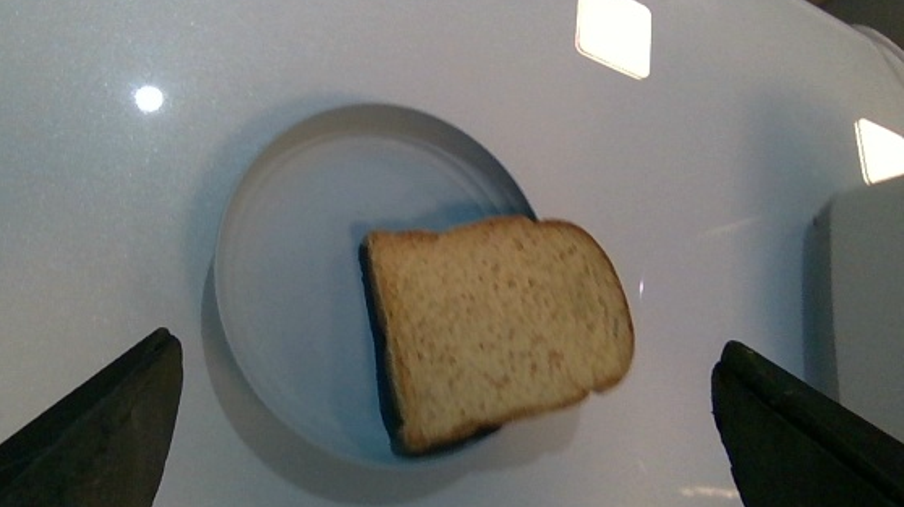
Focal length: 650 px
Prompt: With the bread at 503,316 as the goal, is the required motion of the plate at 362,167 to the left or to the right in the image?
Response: right

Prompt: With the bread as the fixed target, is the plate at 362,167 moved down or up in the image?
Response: down

